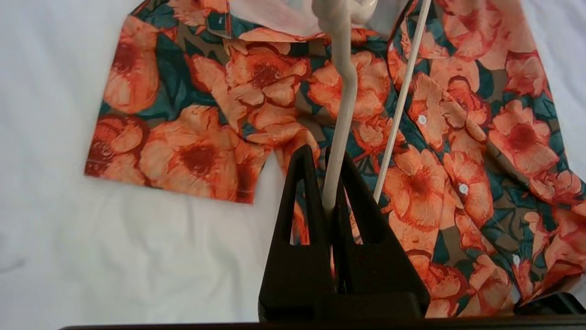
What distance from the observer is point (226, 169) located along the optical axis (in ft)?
1.03

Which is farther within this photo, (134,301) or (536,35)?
(536,35)

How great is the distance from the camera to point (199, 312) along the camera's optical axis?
0.30 m

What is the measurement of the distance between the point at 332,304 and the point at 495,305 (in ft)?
1.34

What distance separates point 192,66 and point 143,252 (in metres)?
0.20

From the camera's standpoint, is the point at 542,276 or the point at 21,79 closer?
the point at 21,79

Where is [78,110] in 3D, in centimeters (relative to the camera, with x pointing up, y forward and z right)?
(5.9, 30.6, -22.2)

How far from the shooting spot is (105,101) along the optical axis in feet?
1.02

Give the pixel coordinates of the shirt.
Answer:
(412,138)

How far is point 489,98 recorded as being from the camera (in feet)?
1.33

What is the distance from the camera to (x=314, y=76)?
0.35 m

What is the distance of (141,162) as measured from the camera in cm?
30.7

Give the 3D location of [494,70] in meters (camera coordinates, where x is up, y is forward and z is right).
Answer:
(0.135, 0.410, 0.281)

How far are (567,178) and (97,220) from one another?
0.56m

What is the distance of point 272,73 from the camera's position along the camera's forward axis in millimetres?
342

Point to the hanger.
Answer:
(341, 115)

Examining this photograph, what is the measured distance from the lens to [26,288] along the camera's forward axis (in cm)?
27.0

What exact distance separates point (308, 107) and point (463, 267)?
0.26m

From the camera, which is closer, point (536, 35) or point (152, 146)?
point (152, 146)
